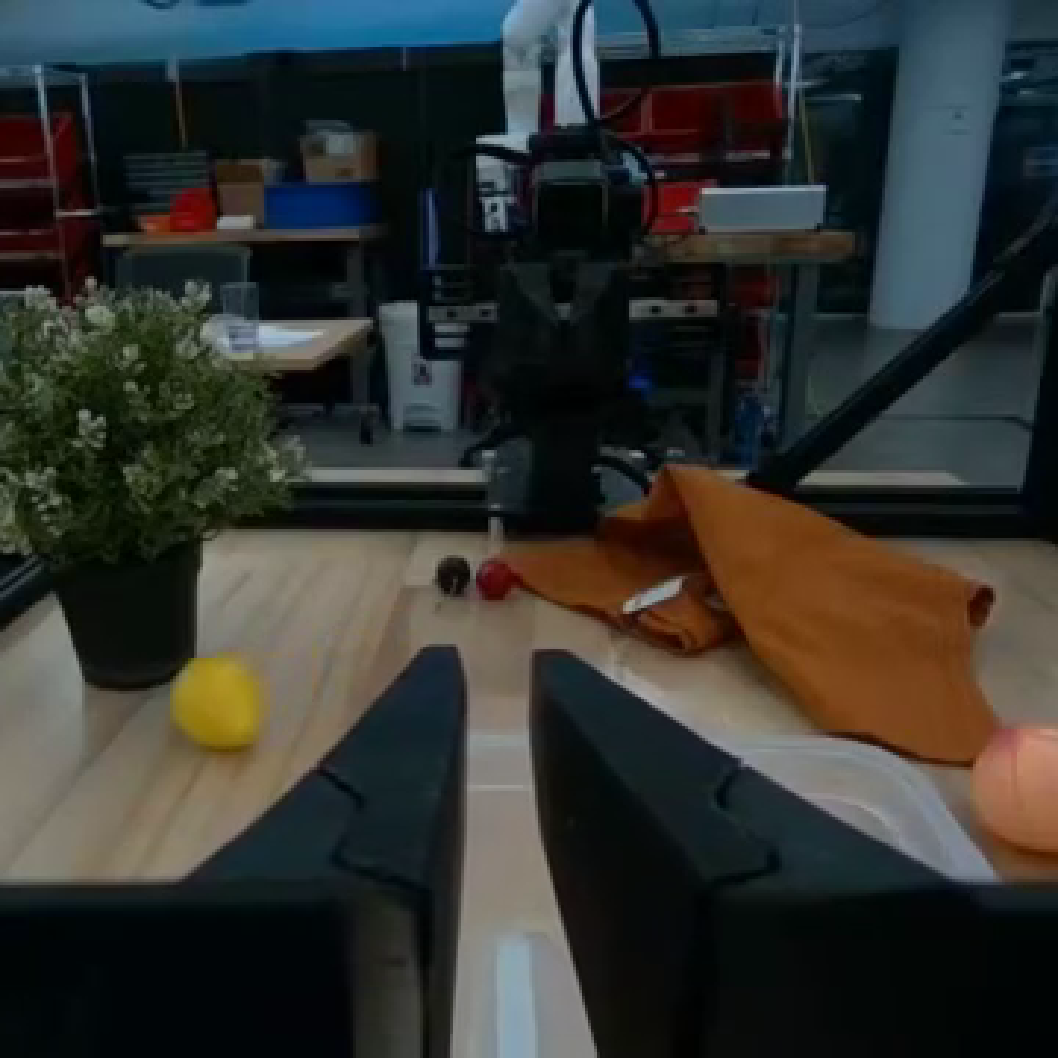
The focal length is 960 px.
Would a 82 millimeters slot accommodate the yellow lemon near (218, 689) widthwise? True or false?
true
